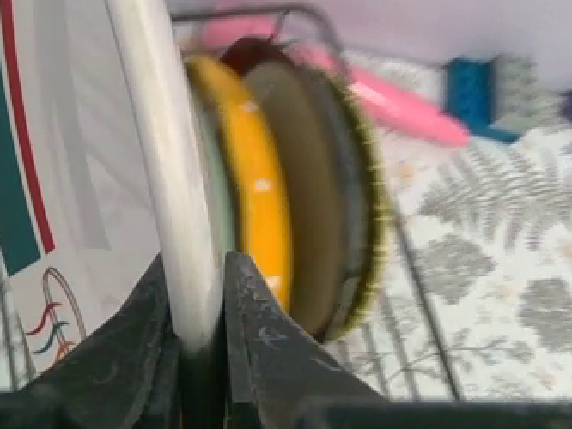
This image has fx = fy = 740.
Distance from camera to the cream plate at [71, 83]: does it exceed 10 centimetres?
Answer:
yes
Now find how far the point at [457, 213] is from the yellow plate at [261, 175]. In cm, please. Round it.
Answer:
approx. 30 centimetres
Which would the camera see as farther away: the point at [553, 234] or the yellow plate at [261, 175]?
Answer:
the point at [553, 234]
Measure how far the point at [486, 223] and the cream plate at [71, 83] are from each other. In cm, please. Round it.
Answer:
approx. 49 centimetres
What depth does the camera see the point at [212, 160] at (cm)? Round it.
Answer:
approx. 36 centimetres
